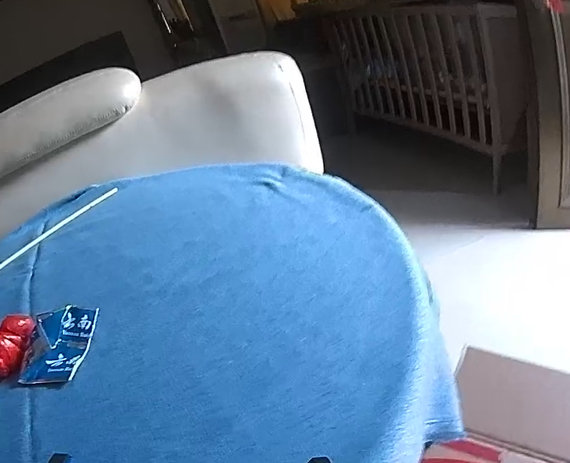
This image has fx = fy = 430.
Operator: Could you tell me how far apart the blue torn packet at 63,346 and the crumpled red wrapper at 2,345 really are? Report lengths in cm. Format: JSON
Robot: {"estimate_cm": 6.9}
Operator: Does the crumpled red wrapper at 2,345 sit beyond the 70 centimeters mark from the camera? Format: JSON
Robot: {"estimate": false}
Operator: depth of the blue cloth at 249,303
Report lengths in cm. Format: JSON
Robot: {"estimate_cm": 38.4}
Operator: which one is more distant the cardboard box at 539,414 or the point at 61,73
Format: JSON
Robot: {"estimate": "point at 61,73"}
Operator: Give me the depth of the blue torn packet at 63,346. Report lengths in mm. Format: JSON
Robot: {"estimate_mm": 361}
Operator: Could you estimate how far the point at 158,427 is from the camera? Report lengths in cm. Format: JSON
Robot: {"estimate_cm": 27.1}
